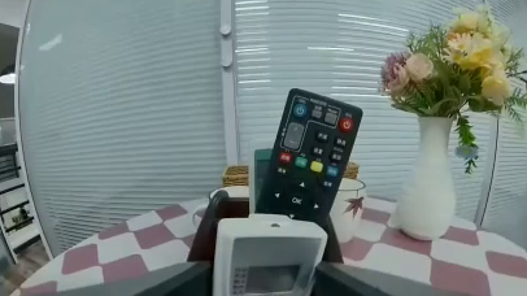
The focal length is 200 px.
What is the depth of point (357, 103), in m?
0.520
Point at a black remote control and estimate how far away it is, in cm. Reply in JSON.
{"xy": [317, 129], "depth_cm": 11.7}
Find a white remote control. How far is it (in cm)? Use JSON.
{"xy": [269, 257], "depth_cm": 8.3}
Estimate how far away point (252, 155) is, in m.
0.179
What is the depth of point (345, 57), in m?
0.495
